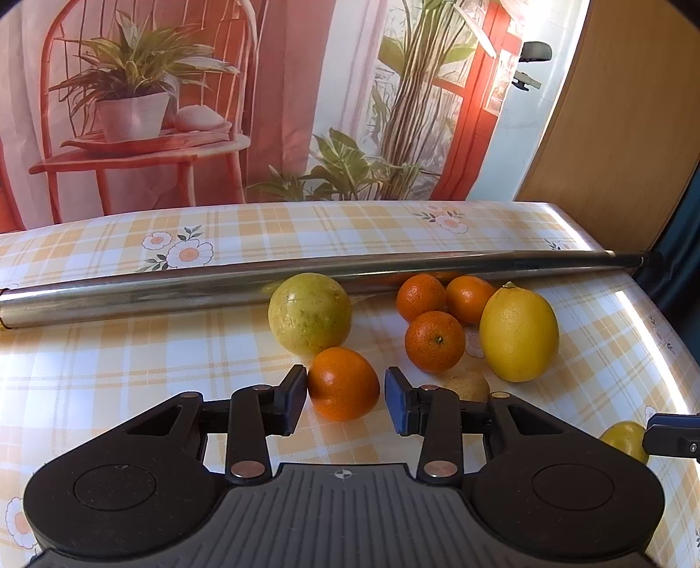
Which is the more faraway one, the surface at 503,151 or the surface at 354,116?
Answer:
the surface at 503,151
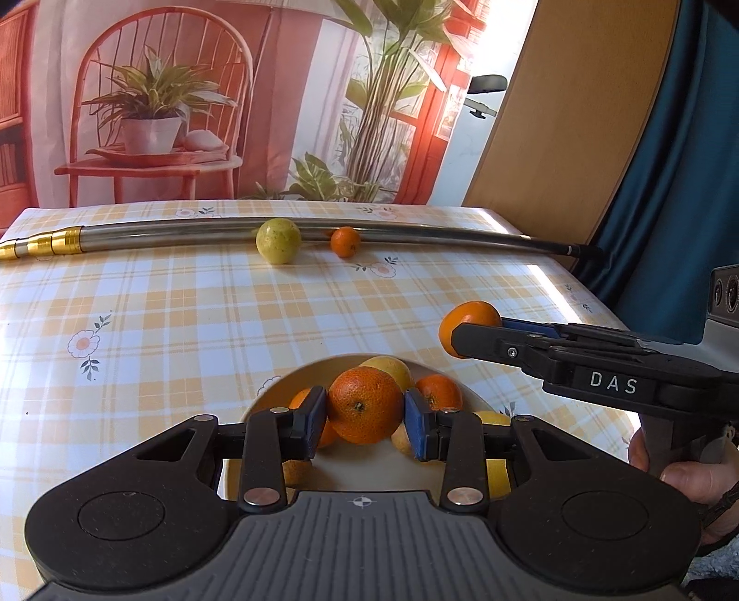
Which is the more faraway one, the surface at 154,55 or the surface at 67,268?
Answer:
the surface at 154,55
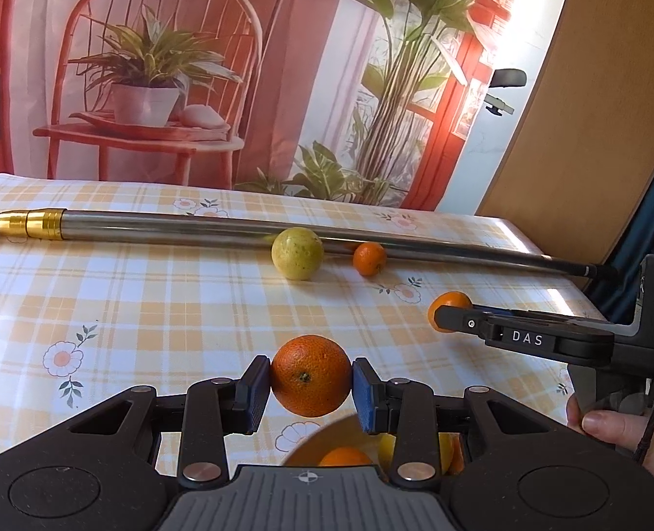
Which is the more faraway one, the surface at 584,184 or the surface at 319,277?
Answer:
the surface at 584,184
